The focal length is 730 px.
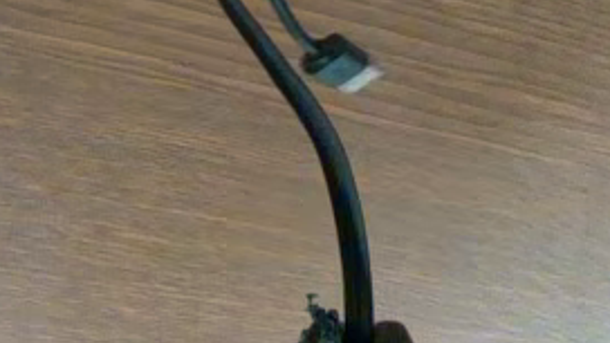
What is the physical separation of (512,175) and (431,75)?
5.1 centimetres

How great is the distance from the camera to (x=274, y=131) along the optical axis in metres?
0.267

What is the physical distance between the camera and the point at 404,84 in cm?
26.8

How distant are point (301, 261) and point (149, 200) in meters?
0.059

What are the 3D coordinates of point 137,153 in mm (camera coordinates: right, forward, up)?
(-58, 264, 7)

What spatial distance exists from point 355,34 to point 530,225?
0.330ft

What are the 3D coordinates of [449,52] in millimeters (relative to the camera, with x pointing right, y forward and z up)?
(54, 267, 45)

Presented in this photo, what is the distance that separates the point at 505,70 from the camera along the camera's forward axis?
0.270 m

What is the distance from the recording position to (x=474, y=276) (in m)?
0.281

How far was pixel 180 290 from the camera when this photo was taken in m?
0.273

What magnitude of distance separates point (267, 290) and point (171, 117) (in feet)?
0.237

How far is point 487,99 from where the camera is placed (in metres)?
0.271

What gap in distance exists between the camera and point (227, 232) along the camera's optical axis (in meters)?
0.271

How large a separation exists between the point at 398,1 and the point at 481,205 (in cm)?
8.4

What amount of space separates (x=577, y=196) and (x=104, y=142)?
0.179m

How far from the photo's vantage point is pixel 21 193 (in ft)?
0.863

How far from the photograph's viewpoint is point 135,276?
271 millimetres

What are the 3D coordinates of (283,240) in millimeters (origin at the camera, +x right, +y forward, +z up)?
(-7, 273, -25)
